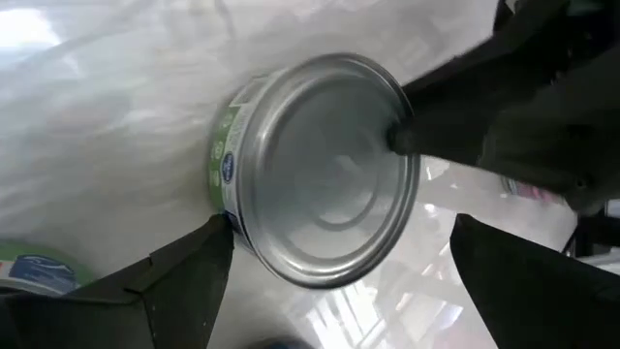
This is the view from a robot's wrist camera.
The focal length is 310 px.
Give the depth of the spot at <343, 261> relative to the camera. 0.122 meters.
Give the depth of the spot at <114, 236> relative to the camera. 0.105 meters.
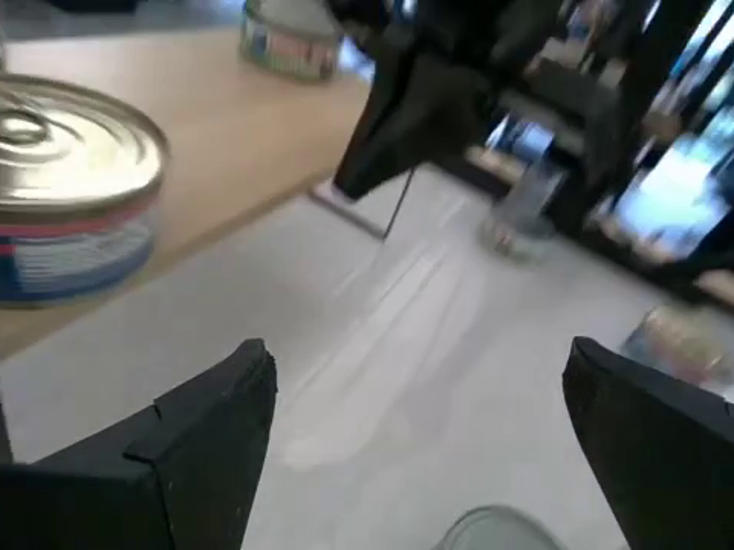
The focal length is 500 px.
Give the depth of the spot at <196, 336> relative to the camera. 0.372 meters.
Give the depth of the spot at <513, 468> relative to the camera. 0.368 meters.
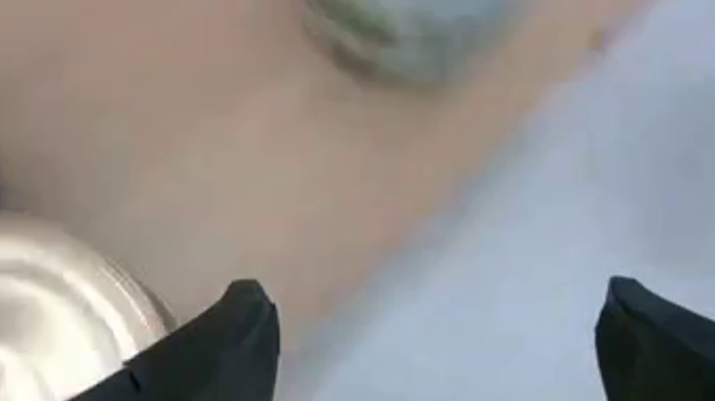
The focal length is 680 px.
Give the depth of the spot at <640, 395> relative to the camera. 0.089 meters.
Give the depth of the spot at <591, 175> relative to the camera. 0.428 meters.
